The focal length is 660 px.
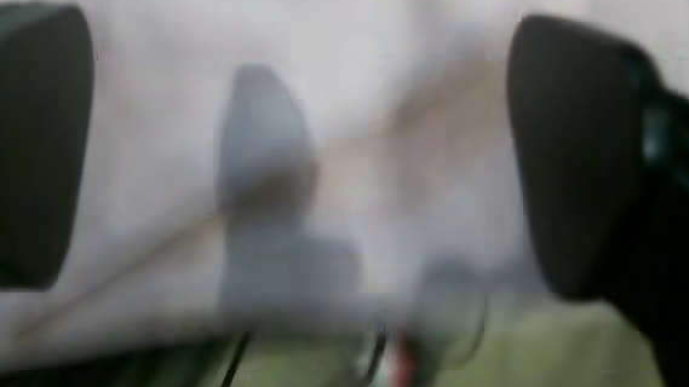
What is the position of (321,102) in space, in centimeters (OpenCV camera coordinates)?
(-0.7, -2.6, 18.3)

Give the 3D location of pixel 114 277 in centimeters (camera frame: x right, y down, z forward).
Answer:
(-7.4, 2.7, 21.2)

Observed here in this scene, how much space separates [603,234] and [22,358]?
0.699 ft

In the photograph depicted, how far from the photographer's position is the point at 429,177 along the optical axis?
18.4 cm

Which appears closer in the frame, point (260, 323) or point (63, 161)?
point (63, 161)

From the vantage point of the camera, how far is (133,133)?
19.7 cm

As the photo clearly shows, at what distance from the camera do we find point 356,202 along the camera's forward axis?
0.627 ft

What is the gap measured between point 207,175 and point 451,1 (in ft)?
0.281

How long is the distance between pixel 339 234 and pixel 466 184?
3.9 cm

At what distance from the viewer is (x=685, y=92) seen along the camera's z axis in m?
0.168

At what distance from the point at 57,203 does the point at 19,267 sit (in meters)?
0.011

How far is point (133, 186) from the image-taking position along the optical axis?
0.202 meters

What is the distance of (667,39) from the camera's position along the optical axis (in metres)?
0.164

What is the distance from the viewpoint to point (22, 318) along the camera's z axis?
223mm

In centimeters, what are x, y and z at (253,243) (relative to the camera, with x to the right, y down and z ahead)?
(-2.7, 1.5, 20.0)

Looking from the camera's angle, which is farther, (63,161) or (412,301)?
(412,301)

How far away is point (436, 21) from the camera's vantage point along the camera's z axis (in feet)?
0.561

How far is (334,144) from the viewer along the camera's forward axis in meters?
0.186

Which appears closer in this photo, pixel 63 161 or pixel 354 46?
pixel 63 161

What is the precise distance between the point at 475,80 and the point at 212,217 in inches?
3.41
